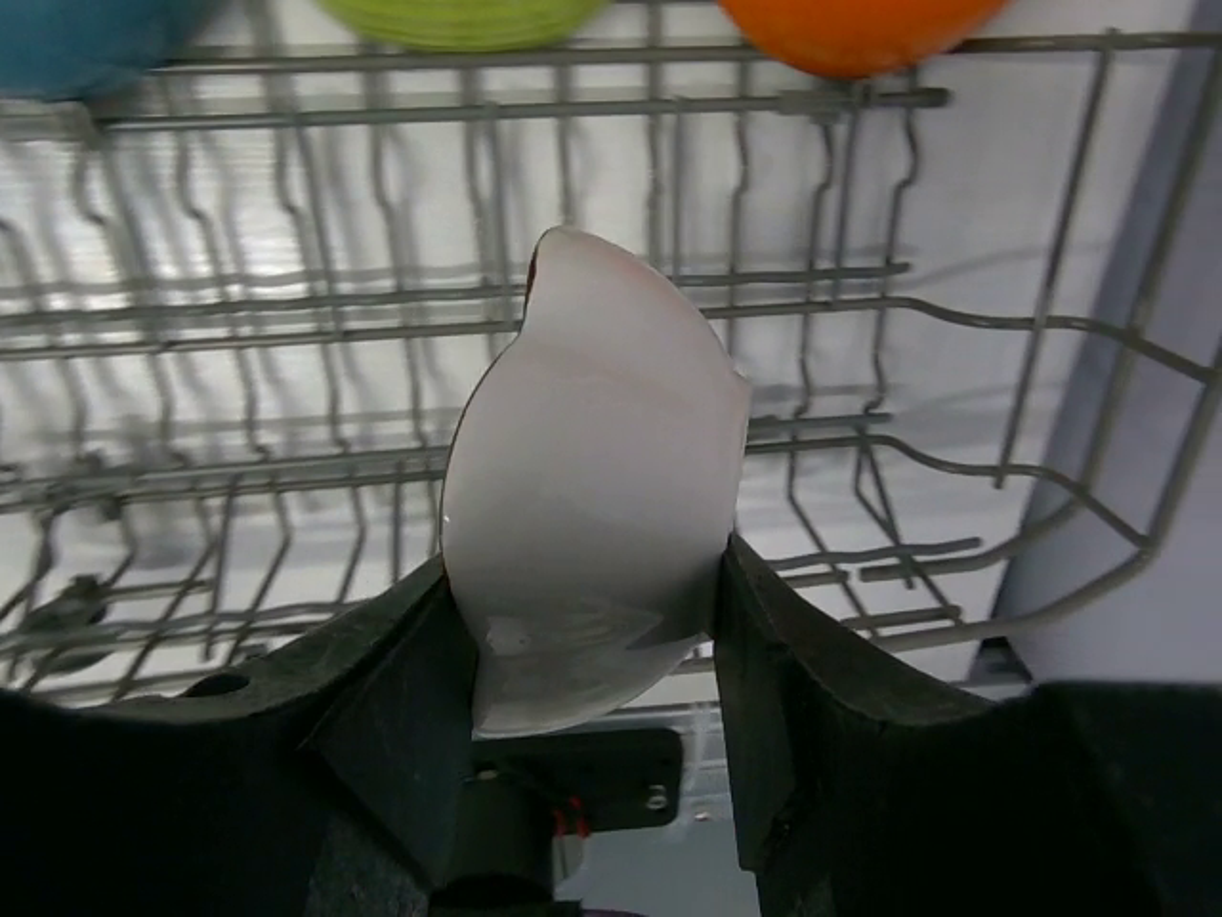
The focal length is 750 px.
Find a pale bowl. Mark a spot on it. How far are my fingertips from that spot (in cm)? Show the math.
Where the fingertips would meet: at (597, 548), depth ≈ 14.9 cm
Pale bowl: at (602, 461), depth ≈ 12.2 cm
Ahead = object depth − fingertip depth = 12.2 − 14.9 = -2.7 cm
Right of the fingertips ≈ 0.2 cm
Down from the fingertips ≈ -1.7 cm
Distance = √(ahead² + right² + down²) = √((-2.7)² + 0.2² + (-1.7)²) = 3.2 cm
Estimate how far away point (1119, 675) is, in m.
0.336
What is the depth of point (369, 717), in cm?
7.8
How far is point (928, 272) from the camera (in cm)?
27.6
